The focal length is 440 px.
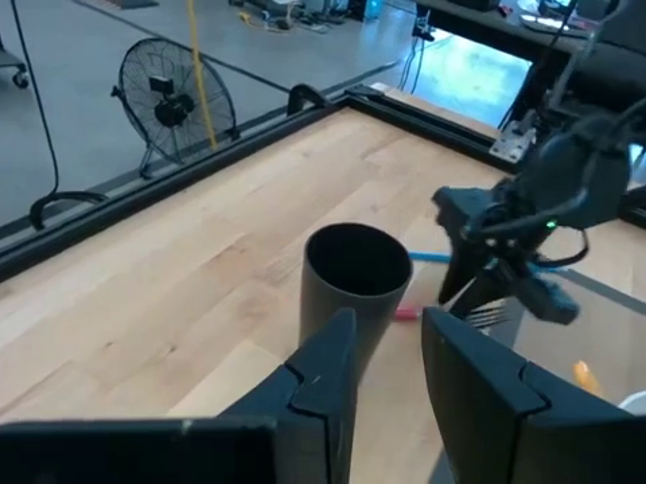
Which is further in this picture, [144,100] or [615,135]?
[144,100]

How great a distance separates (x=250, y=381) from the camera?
1.188ft

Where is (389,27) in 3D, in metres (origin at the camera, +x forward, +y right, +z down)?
(4.950, 0.766, -2.452)

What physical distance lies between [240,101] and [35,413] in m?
2.805

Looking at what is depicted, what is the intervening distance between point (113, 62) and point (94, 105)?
27.43 inches

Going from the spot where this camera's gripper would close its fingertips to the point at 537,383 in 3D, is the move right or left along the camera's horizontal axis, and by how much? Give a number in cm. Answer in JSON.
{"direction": "right", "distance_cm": 1.7}

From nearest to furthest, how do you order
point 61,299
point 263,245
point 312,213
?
point 61,299, point 263,245, point 312,213

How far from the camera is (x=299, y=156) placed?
2.160 ft

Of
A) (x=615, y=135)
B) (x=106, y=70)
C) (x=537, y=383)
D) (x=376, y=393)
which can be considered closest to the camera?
(x=537, y=383)

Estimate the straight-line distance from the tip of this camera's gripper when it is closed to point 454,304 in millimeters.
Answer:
364

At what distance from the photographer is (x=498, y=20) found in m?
1.022

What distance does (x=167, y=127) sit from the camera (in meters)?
1.949

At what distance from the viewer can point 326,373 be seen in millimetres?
71

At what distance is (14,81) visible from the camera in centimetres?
262.2

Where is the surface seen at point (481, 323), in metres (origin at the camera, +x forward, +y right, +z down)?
(0.446, 0.165, 0.085)

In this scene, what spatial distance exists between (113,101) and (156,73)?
96.6cm

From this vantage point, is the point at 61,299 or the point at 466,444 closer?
the point at 466,444

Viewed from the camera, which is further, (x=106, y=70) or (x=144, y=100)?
(x=106, y=70)

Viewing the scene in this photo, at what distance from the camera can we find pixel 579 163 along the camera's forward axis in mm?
304

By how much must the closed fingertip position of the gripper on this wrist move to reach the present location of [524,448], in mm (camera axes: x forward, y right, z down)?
(-53, 11, 7)

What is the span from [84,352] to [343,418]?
1.166ft

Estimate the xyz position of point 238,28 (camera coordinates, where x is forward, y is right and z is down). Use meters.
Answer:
(4.109, -0.779, -1.989)

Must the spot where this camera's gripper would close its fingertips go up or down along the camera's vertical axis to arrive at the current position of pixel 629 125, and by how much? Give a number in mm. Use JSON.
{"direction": "up", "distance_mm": 108}

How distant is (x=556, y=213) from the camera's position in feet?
1.027

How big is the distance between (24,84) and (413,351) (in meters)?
3.049

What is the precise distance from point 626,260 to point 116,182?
1.997 meters

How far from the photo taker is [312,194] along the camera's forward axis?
58.8cm
